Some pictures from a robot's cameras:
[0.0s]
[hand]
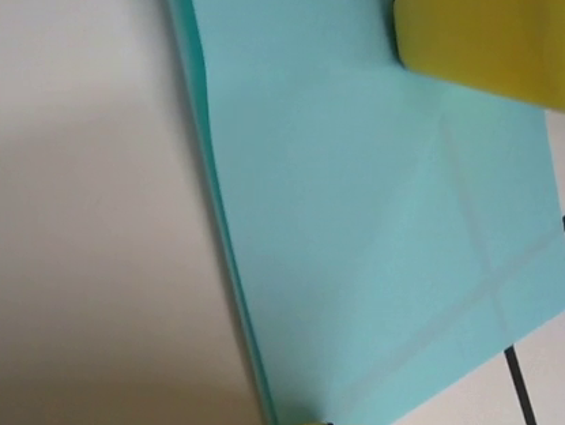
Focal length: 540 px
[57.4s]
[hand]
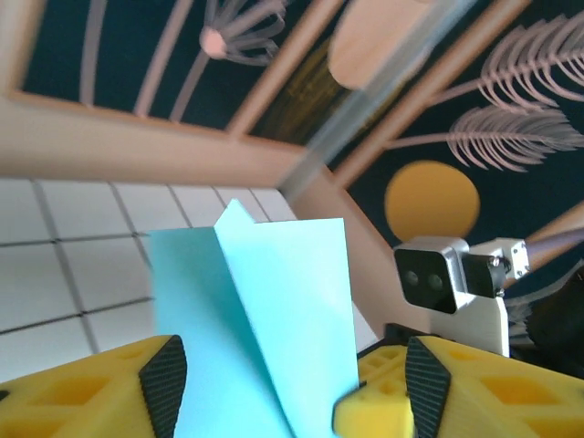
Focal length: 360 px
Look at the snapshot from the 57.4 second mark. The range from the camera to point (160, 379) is 8 cm.
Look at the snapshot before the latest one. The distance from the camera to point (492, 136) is 13 cm.
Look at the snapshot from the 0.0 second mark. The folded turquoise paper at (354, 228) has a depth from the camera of 10 cm.
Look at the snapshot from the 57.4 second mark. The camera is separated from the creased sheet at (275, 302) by 15 cm.
